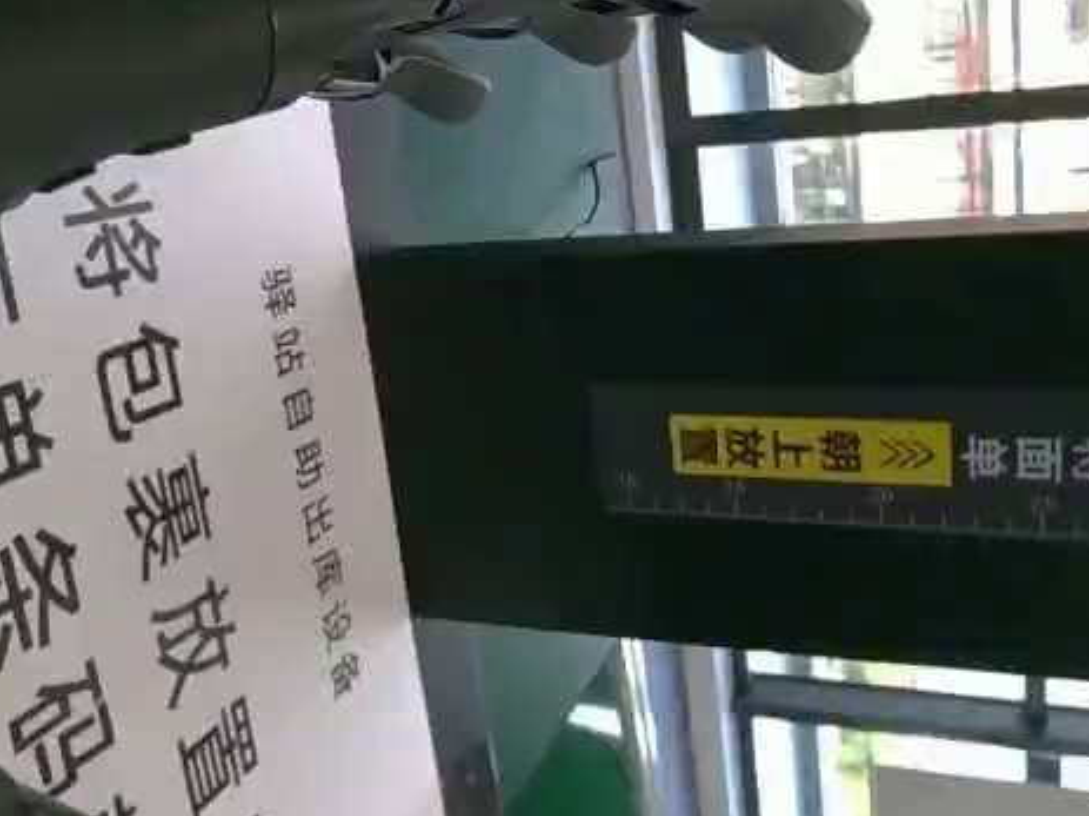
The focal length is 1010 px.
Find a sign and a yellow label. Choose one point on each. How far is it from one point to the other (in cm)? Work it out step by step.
Sign: at (130, 452), depth: about 24.0 cm
Yellow label: at (814, 450), depth: about 28.5 cm
Offset in the image plane: about 17.2 cm
Depth offset = 28.5 - 24.0 = 4.5 cm
Straight-line distance = sqrt(offset in the image plane^2 + depth offset^2) = sqrt(17.2^2 + 4.5^2) = 17.8 cm
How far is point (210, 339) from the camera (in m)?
0.27
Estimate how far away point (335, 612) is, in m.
0.32
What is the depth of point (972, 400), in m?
0.27
